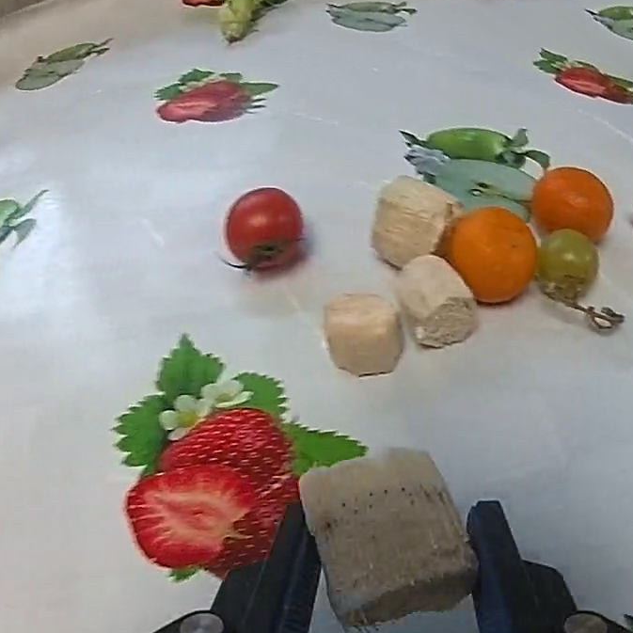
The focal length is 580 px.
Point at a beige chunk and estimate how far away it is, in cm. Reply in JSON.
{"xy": [387, 548], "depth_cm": 10.5}
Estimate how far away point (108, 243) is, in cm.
23.1
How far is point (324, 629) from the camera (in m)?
0.142
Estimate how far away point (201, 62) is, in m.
0.357
